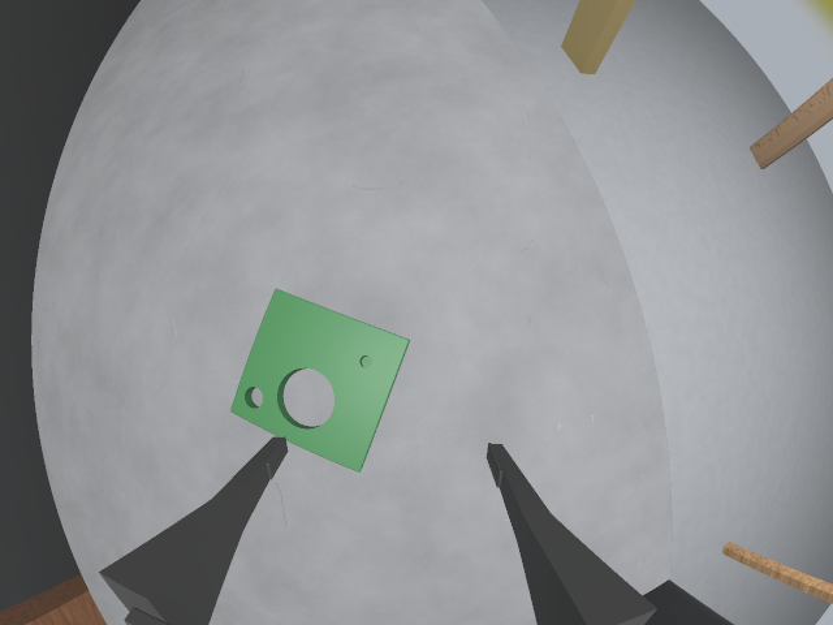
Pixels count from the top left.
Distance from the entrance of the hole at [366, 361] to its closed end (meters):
0.007
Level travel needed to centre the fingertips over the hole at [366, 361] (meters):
0.042
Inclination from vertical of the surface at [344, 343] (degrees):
90
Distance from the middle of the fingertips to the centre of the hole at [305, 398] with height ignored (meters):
0.048
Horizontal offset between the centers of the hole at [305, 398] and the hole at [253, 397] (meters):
0.030
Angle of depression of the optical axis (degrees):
80
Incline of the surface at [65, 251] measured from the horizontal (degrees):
0
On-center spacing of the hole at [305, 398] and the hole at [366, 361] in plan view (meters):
0.037
